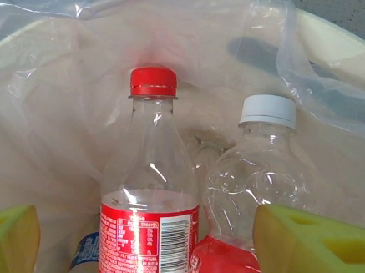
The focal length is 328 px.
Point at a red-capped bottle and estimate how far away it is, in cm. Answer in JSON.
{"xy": [150, 173], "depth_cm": 19.5}
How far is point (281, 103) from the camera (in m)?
0.18
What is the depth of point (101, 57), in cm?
19.3
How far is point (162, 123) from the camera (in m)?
0.21
